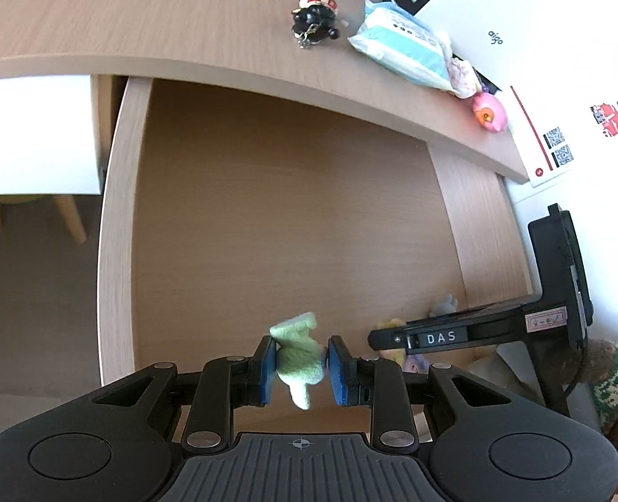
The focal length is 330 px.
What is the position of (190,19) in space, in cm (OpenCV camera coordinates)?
(-7.6, -15.5, 16.3)

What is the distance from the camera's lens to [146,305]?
0.720 ft

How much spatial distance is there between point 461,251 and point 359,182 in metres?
0.17

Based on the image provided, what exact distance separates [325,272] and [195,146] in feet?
0.55

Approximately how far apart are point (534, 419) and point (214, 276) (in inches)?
9.29

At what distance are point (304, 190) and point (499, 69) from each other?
307 mm

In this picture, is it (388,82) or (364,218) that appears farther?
(364,218)

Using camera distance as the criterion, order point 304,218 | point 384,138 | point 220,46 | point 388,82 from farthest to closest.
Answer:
point 384,138
point 304,218
point 388,82
point 220,46

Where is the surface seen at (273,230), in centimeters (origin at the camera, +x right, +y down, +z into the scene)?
(-3.2, -1.8, 28.8)

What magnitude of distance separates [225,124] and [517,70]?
14.79 inches

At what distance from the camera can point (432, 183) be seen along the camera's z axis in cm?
42.2

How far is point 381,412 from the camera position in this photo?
0.226 feet

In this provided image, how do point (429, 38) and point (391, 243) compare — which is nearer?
point (429, 38)

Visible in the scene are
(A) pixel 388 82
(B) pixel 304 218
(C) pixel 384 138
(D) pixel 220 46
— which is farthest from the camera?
(C) pixel 384 138

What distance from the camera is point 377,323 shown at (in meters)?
0.31

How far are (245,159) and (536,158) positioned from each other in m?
0.36

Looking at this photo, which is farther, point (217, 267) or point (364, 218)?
point (364, 218)

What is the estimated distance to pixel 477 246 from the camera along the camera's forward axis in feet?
1.25

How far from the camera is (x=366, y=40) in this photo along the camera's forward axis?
0.650ft

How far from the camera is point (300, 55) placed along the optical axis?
0.19 m

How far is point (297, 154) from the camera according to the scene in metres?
0.32

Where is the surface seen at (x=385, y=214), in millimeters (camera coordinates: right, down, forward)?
(86, -42, 358)

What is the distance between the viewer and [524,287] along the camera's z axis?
1.056 feet
